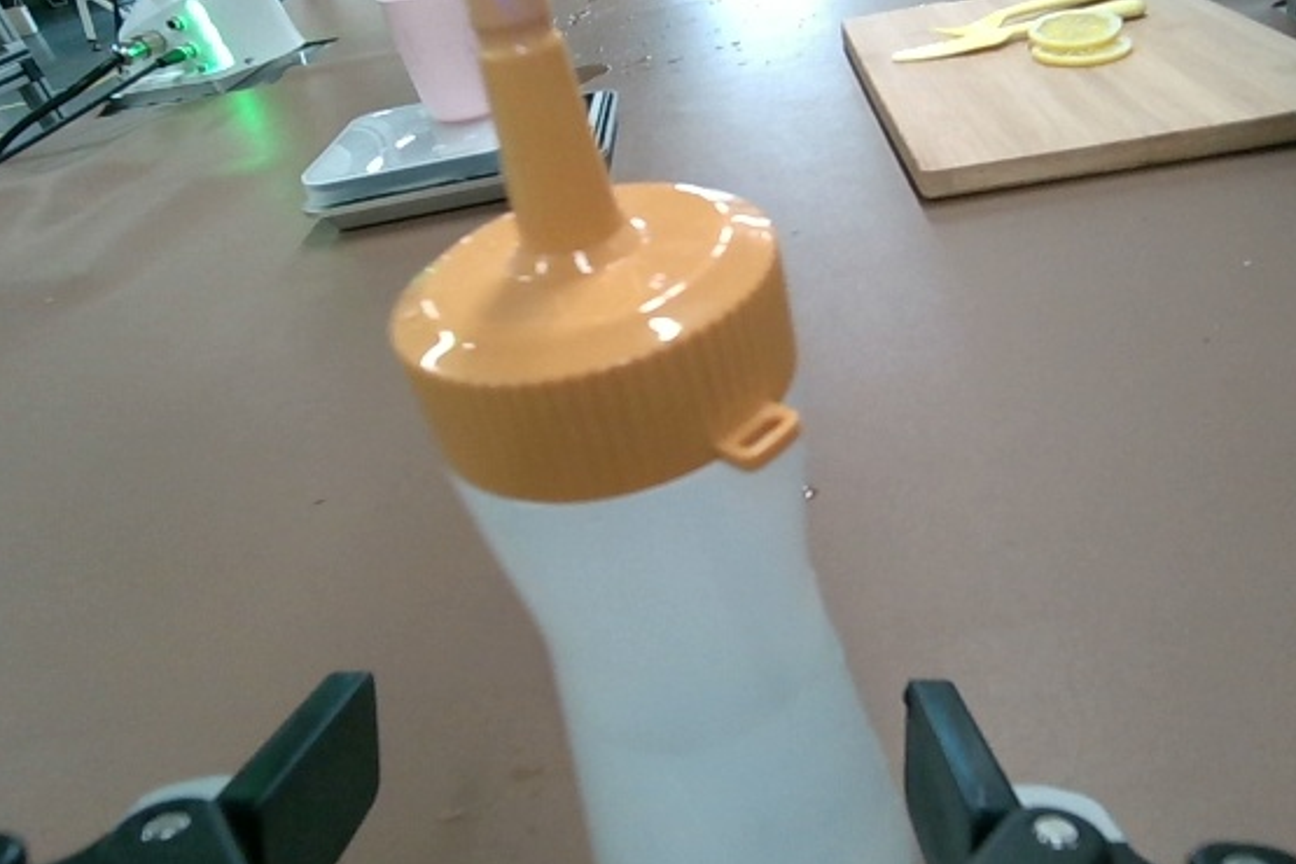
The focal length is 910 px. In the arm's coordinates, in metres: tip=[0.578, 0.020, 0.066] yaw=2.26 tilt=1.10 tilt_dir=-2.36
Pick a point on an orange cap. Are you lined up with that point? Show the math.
Orange cap: pixel (596, 346)
Where the gripper would land if lowered straight down: (649, 697)
Error right in the picture ≈ 0.015 m (measured parallel to the ground, though from here the point appears left of the landing spot)
Error up in the picture ≈ -0.016 m (measured parallel to the ground, though from here the point appears above the landing spot)
Picture right, in the arm's axes = (cos(yaw), sin(yaw)) = (cos(2.26), sin(2.26)) = (-0.636, 0.772)
Picture up, in the arm's axes = (-sin(yaw), cos(yaw)) = (-0.772, -0.636)
Move = error right × picture right + error up × picture up = 0.015 × (-0.636, 0.772) + (-0.016) × (-0.772, -0.636) = (0.003, 0.022) m
New position = tip + move = (0.578, 0.020) + (0.003, 0.022) = (0.581, 0.042) m
Distance to move = √(0.003² + 0.022²) = 0.022 m
Lined up (within 0.02 m)? 0.022 ≥ 0.02, so no
